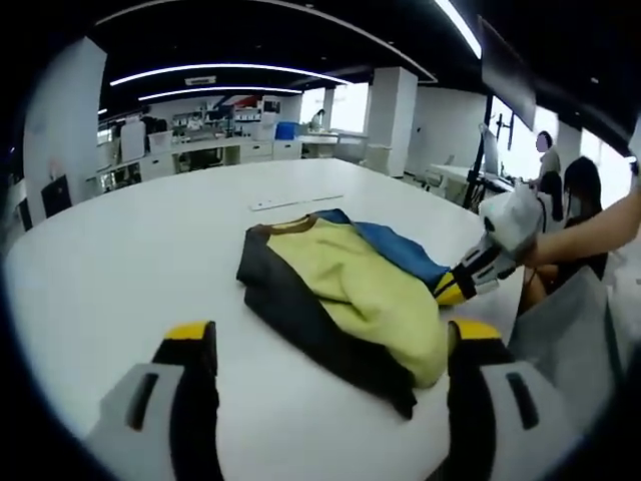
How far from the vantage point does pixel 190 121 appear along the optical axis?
13.313ft

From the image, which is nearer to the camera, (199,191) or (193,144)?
(199,191)

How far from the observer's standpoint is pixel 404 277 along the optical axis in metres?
0.312

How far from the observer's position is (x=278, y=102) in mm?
4762

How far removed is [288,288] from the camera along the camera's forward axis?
262mm

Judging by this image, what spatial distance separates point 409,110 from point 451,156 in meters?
1.845

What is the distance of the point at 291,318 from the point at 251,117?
7116 mm

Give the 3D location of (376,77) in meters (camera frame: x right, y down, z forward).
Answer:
(1.075, -3.641, 3.805)

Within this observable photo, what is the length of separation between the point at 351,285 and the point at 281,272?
0.318 feet

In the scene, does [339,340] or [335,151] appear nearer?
[339,340]

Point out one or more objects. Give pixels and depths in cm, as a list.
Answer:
- garment (351, 292): 27.2 cm
- thin pale strip (296, 201): 58.0 cm
- round white table (150, 251): 30.8 cm

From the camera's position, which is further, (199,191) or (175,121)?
(175,121)

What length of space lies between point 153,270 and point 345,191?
608 millimetres

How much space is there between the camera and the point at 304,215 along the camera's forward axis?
49.7cm

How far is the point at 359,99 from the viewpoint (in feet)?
17.306

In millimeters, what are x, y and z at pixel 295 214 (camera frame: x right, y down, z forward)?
(-81, -50, 507)

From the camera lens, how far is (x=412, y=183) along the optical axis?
4.306m

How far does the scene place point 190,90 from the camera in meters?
4.086
